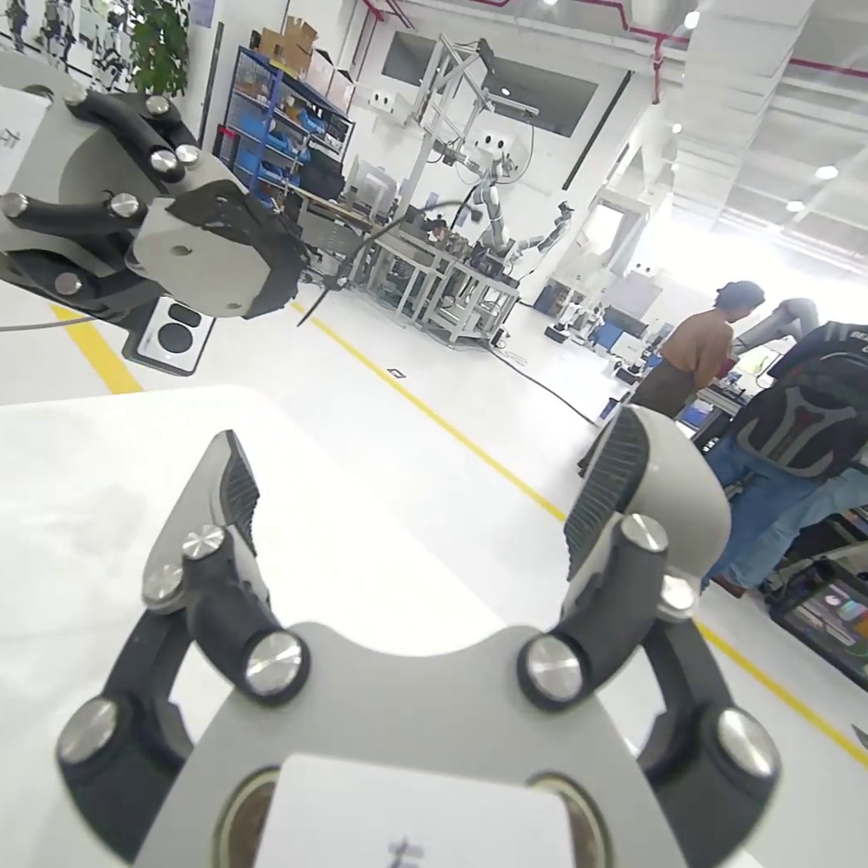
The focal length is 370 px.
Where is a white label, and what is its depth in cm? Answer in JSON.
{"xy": [336, 812], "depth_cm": 4.3}
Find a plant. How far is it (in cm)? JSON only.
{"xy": [157, 46], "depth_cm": 374.7}
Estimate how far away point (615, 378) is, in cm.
544.5
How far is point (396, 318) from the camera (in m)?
3.935
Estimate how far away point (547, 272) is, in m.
5.475
